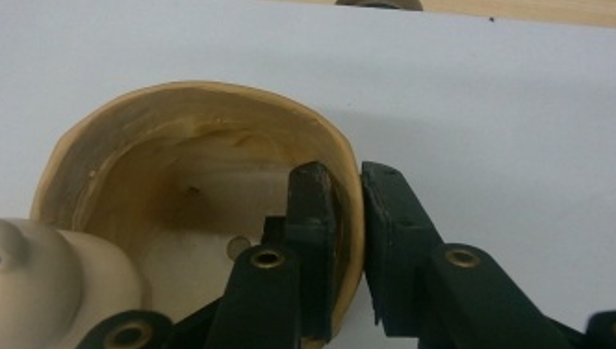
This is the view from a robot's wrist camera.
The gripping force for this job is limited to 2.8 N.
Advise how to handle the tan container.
Grip its wall gently and lift it slowly, keeping it level, since it may be fragile.

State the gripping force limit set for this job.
The gripping force limit is 2.8 N.

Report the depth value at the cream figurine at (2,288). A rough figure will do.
Looks like 63 mm.

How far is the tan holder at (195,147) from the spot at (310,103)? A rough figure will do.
Around 76 mm, point to point.

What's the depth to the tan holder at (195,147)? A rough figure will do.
The tan holder at (195,147) sits about 109 mm away.

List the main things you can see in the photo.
A tan bowl-like container, a rounded cream object at the lower left, and black gripper fingers are seen over a white surface.

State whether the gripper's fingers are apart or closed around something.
The fingers are closed around the container's rim, with one inside and one outside.

